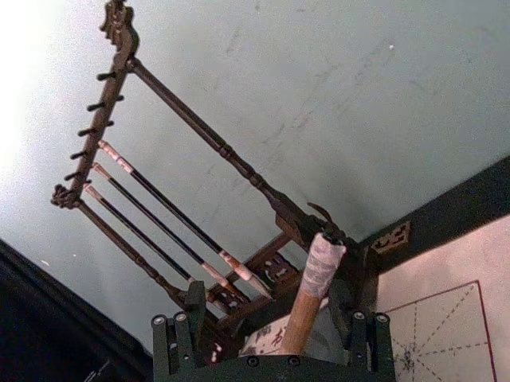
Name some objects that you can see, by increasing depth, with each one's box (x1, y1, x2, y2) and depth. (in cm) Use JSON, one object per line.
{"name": "white grid practice paper", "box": [386, 281, 496, 382], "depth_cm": 21.3}
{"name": "dark wooden brush rack", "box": [52, 0, 358, 357], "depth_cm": 35.7}
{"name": "black curtain", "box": [0, 240, 152, 382], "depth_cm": 90.9}

